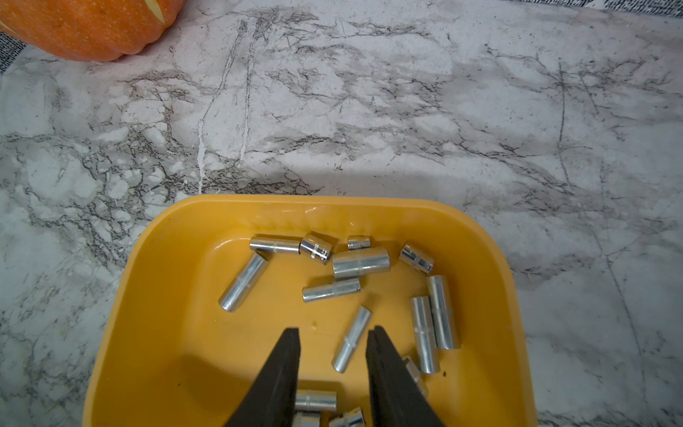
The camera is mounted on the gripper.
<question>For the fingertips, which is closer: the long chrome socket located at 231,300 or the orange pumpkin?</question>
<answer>long chrome socket</answer>
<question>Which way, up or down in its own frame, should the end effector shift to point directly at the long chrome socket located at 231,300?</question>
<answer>down</answer>
